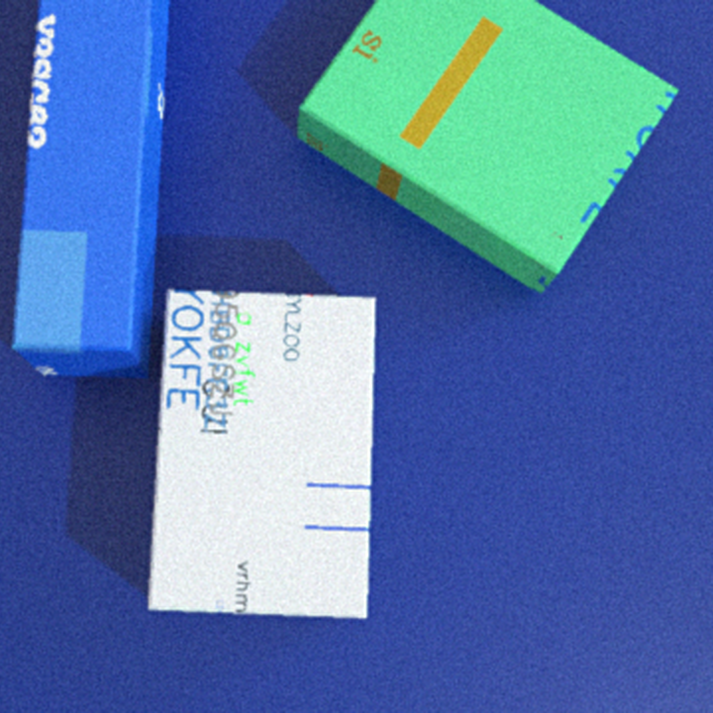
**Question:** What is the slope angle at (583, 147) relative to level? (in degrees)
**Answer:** 0°

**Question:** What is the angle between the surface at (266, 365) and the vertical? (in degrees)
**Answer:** 90°

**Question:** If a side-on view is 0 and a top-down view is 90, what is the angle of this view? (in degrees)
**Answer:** 79°

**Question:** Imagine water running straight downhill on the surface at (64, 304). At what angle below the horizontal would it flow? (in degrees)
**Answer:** 0°

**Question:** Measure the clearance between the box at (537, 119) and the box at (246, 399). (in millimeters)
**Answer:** 29 millimetres

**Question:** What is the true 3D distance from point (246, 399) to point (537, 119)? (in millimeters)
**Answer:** 94 millimetres

